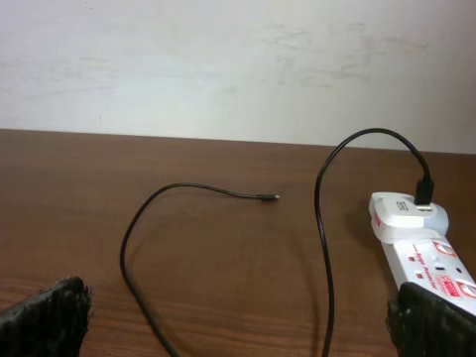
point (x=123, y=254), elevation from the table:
0 millimetres.
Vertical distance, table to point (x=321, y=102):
82 millimetres.
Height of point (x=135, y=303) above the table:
0 millimetres.
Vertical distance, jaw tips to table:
175 millimetres.
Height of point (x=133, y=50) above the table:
163 millimetres.
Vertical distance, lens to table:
252 millimetres.
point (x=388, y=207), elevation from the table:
56 millimetres.
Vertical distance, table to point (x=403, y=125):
48 millimetres.
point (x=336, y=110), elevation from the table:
70 millimetres.
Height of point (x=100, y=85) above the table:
99 millimetres.
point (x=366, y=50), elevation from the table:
174 millimetres.
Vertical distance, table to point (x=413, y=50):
177 millimetres.
